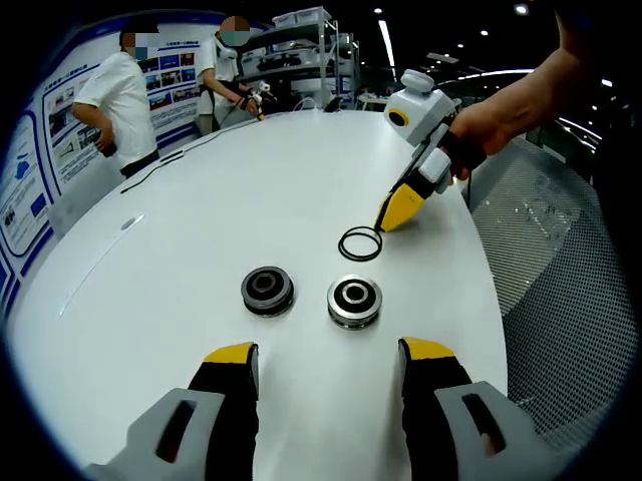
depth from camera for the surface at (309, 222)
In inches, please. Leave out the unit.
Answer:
10.2
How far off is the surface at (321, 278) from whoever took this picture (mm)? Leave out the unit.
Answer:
194
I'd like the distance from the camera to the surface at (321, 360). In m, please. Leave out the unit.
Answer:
0.136
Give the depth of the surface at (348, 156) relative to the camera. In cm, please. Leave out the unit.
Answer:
44.8
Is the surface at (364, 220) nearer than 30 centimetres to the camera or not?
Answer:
Yes
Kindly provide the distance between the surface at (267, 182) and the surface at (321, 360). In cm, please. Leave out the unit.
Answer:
31.0
